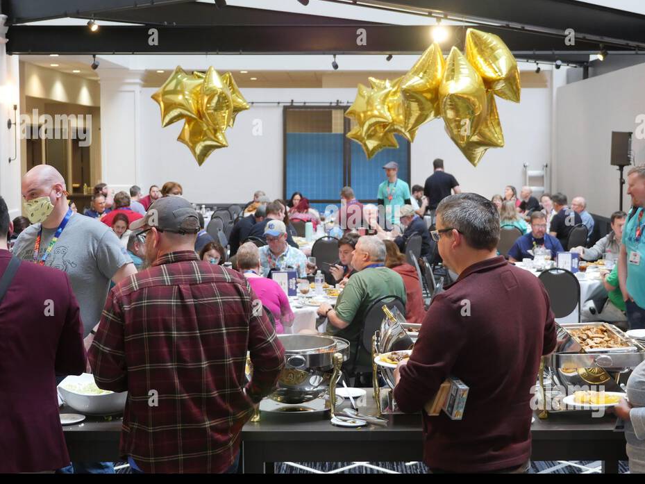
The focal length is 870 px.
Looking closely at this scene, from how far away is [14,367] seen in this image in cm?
280

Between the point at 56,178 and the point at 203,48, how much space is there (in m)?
7.25

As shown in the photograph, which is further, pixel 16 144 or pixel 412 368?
pixel 16 144

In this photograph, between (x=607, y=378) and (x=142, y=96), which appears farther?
(x=142, y=96)

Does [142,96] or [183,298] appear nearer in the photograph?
[183,298]

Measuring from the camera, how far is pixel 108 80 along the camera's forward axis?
17.6 m

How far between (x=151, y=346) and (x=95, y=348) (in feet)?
0.56

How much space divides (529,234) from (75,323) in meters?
6.85

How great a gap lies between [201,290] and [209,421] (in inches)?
16.7

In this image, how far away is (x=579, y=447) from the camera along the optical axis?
121 inches

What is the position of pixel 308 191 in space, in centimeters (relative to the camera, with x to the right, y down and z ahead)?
(-28, -104, 1797)

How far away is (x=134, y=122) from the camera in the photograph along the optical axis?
17.6 m

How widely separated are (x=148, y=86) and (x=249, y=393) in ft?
55.9

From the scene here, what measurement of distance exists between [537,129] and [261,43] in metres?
8.65

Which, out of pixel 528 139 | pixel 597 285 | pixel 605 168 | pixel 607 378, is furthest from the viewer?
pixel 528 139

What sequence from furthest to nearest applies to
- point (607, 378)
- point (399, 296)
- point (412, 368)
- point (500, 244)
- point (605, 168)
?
1. point (605, 168)
2. point (500, 244)
3. point (399, 296)
4. point (607, 378)
5. point (412, 368)

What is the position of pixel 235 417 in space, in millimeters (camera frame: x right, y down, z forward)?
(-282, 573, 2852)

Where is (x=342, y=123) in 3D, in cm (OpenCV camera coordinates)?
(41, -241, 1782)

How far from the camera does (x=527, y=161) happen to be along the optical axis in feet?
58.2

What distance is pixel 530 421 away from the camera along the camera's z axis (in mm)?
2696

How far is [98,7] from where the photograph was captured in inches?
375

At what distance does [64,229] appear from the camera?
3.78 meters

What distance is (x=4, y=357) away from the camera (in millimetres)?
2775
